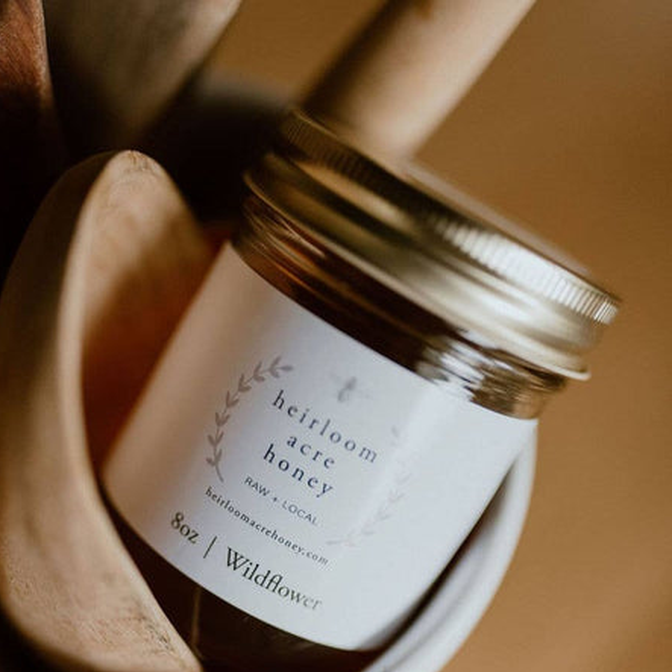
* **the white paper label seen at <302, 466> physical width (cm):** 6.5
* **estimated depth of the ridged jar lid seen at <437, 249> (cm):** 27.5
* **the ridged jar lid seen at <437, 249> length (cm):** 6.8
